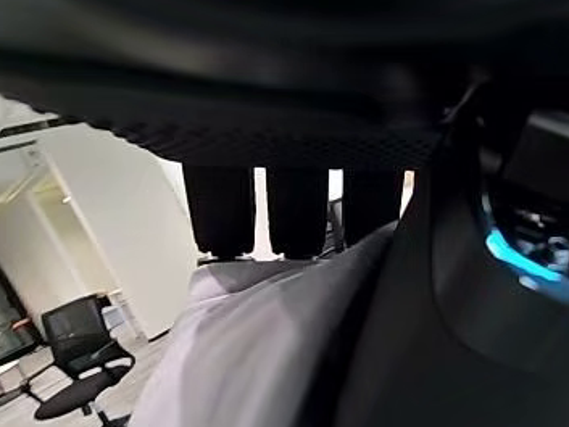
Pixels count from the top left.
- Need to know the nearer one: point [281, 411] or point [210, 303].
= point [281, 411]
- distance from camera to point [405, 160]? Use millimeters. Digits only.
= 90
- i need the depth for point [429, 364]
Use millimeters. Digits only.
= 66
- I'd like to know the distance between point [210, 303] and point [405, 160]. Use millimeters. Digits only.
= 50
